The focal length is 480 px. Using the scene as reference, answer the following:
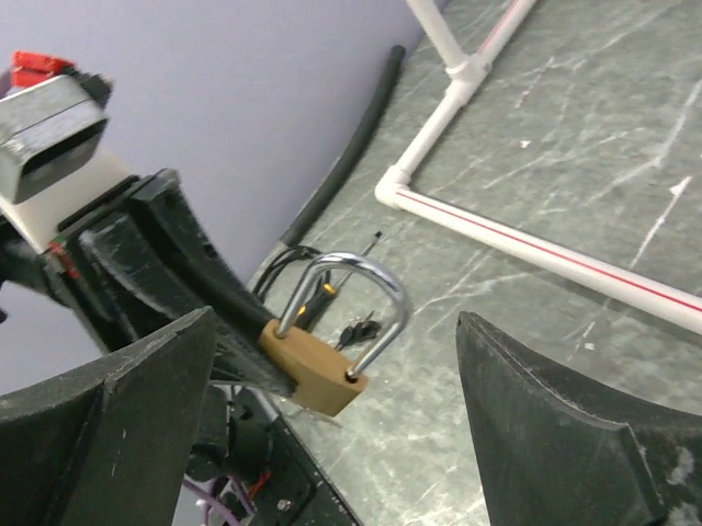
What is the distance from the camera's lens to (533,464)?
0.084 meters

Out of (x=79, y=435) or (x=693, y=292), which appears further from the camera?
(x=693, y=292)

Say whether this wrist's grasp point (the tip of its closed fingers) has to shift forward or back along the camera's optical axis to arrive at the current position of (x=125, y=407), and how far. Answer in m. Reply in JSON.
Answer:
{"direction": "back", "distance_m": 0.059}

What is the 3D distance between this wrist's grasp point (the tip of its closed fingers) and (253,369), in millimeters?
111

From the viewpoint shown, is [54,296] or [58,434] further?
[54,296]

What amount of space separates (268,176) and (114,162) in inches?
21.50

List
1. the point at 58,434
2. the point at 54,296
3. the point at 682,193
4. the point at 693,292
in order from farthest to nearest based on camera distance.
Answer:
the point at 682,193 > the point at 693,292 > the point at 54,296 > the point at 58,434

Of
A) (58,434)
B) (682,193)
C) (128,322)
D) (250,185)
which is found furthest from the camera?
(250,185)

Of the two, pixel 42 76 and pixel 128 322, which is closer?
pixel 42 76

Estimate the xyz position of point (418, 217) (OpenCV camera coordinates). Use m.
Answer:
(0.086, -0.058, 0.607)

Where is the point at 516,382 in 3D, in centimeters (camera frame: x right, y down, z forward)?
(3.2, 2.3, 9.2)

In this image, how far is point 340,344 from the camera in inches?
22.81

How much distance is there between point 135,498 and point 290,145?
0.722m

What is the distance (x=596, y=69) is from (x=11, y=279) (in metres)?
0.592

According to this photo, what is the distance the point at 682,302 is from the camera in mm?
348

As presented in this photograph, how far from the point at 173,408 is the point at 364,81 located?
30.59 inches

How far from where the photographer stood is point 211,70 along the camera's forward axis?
674 mm

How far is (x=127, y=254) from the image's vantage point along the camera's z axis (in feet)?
0.709

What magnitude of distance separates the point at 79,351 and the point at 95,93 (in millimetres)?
621

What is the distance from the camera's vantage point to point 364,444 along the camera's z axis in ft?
1.628

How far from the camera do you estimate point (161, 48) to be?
630 mm

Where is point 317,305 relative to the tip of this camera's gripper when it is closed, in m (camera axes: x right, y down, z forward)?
(-0.039, 0.037, 0.478)

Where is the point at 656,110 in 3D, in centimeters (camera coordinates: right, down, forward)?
(30.2, -15.1, 46.5)

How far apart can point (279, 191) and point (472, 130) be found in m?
0.331

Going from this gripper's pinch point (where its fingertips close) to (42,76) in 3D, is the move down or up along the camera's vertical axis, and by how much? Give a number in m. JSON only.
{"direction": "up", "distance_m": 0.092}

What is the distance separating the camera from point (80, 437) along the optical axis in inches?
2.99

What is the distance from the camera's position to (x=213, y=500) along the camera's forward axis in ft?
1.709
